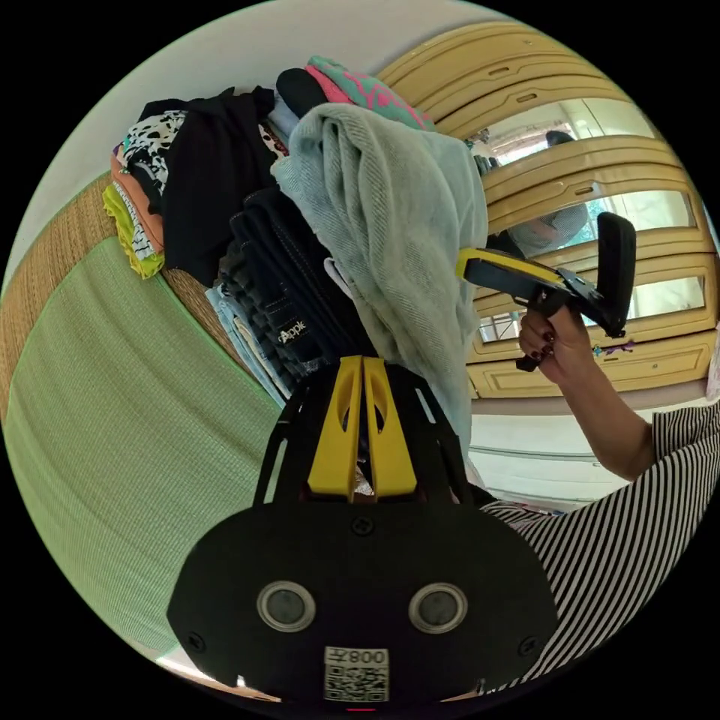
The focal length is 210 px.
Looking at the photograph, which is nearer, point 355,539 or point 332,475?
point 355,539

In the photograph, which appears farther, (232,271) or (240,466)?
(240,466)

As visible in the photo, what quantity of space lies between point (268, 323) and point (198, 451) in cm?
29.2

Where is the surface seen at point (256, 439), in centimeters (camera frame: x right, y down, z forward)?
(-22.4, 15.1, 38.6)

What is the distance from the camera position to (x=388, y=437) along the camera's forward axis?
0.252 feet

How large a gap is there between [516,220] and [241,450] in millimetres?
1138

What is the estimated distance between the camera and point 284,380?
0.30 metres

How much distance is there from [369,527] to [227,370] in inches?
16.52

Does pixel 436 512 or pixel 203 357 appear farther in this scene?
pixel 203 357

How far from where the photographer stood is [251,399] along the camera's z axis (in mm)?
393

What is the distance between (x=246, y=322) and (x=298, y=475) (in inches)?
11.07

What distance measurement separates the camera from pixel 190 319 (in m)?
0.32

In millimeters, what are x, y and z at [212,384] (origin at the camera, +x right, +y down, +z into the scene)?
(-294, 33, 341)

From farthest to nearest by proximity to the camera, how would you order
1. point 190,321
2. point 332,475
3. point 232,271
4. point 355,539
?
point 190,321 → point 232,271 → point 332,475 → point 355,539

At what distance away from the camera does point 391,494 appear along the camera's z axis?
2.39 inches

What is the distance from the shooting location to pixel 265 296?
19.7 cm

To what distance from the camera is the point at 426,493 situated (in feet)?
0.19

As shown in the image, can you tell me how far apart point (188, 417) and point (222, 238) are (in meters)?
0.32

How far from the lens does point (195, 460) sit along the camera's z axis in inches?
11.46

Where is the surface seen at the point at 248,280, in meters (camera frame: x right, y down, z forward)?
(-0.130, -0.095, 0.201)

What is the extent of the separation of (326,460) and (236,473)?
1.360 feet

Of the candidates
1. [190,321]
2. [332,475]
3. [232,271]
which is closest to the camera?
[332,475]

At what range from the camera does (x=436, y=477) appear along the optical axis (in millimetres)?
63
